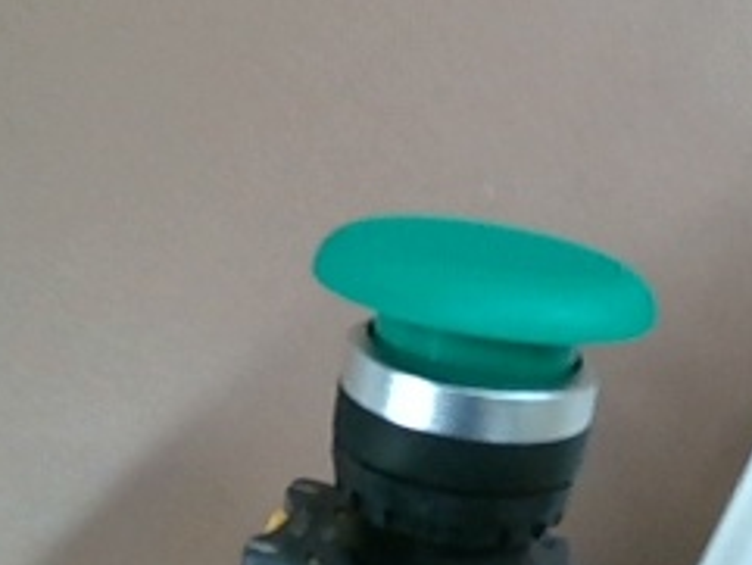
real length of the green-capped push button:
37 mm.
